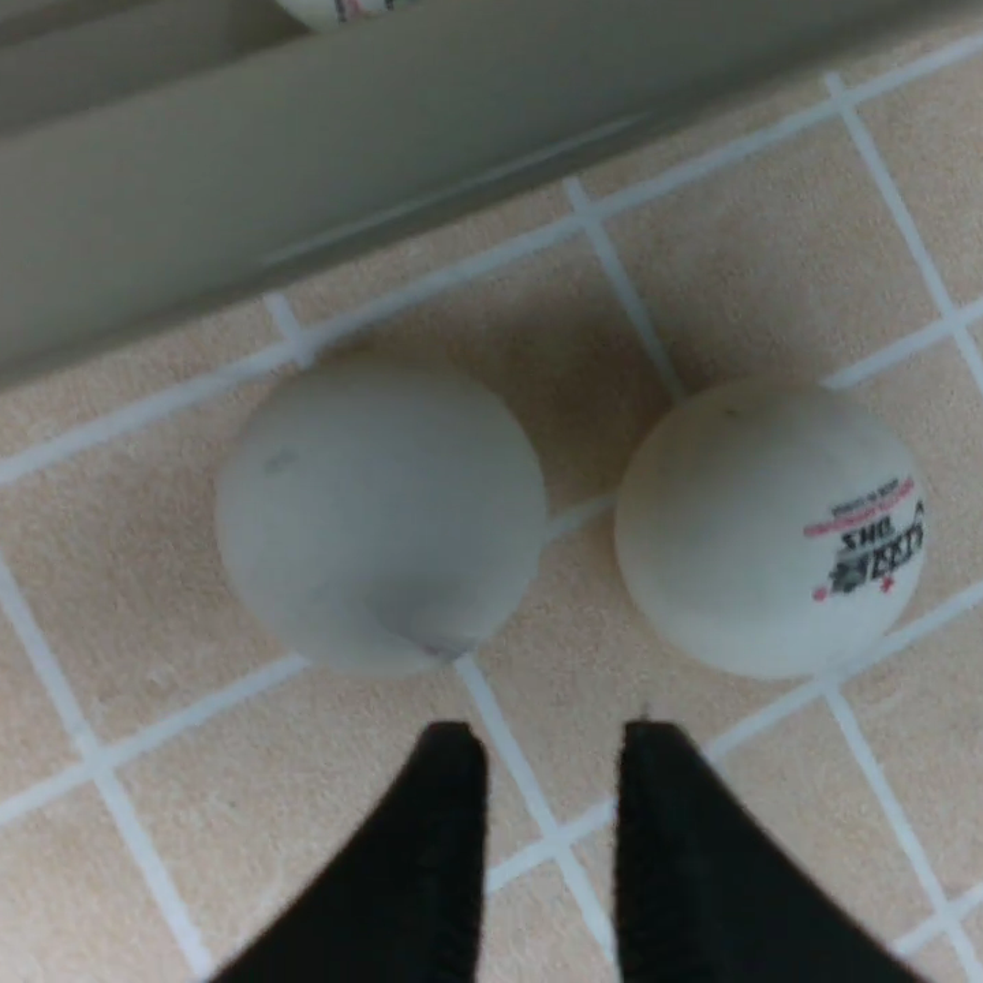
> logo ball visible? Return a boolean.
true
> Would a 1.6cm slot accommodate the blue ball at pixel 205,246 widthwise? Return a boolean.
I can't spot any blue ball.
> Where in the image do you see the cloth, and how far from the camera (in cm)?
I can't tell, because I don't see any cloth.
